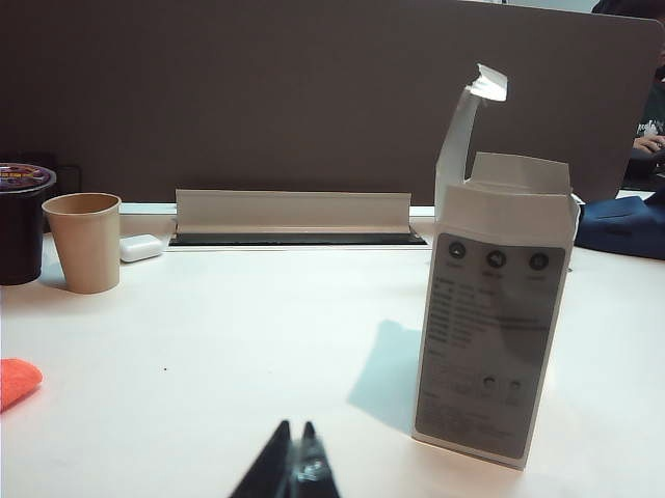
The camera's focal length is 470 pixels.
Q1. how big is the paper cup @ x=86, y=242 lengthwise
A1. roughly 11.0 centimeters

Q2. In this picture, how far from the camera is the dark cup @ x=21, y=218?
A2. roughly 48.3 centimeters

